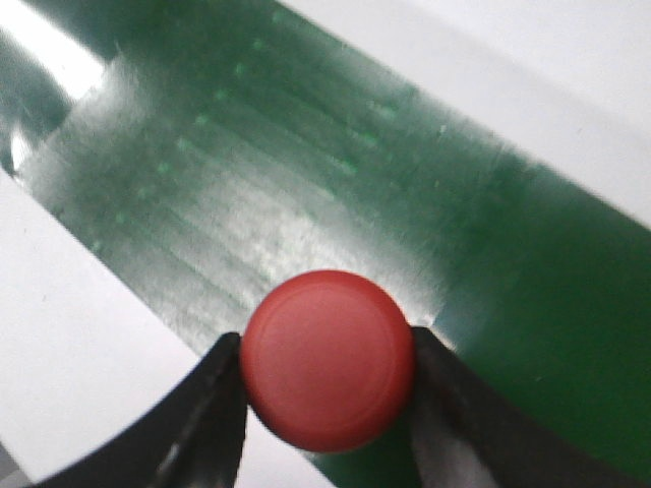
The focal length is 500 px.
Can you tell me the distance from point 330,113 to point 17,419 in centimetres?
25.5

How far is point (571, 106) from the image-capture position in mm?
281

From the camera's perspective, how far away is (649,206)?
26.1 centimetres

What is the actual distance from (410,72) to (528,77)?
0.067m

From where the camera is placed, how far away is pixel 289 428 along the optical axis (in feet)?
0.329

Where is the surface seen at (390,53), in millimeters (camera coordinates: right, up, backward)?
(42, 110, -311)

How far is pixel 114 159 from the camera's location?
0.244 m

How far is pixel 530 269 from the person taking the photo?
19.4 centimetres

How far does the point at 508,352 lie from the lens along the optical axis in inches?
7.43

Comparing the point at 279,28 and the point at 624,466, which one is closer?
the point at 624,466

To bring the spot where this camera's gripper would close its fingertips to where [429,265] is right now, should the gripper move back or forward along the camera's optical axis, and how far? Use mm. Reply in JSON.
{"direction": "forward", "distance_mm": 85}

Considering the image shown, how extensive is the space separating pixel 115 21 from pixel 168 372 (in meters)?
0.192

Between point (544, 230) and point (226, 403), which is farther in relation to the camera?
point (544, 230)

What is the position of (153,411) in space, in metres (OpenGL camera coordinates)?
(-0.027, -0.029, -0.081)

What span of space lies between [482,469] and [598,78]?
0.279 metres

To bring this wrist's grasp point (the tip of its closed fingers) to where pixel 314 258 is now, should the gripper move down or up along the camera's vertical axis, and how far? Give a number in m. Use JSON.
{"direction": "up", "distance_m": 0.021}

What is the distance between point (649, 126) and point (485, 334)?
0.168 metres

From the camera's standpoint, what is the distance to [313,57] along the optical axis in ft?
0.772

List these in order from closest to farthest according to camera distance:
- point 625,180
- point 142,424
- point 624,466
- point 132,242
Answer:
point 142,424, point 624,466, point 132,242, point 625,180

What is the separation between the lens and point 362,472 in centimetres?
19.0

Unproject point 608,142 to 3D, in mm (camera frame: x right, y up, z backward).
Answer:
(154, 48, -272)

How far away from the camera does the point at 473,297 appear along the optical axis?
7.69 inches

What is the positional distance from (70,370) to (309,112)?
0.208 meters

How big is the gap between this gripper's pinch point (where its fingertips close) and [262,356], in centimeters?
2.0

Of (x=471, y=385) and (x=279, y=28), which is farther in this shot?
(x=279, y=28)

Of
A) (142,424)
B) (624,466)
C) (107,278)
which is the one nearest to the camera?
(142,424)

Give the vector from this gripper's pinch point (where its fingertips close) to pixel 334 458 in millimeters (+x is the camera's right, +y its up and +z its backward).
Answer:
(1, -55, -77)
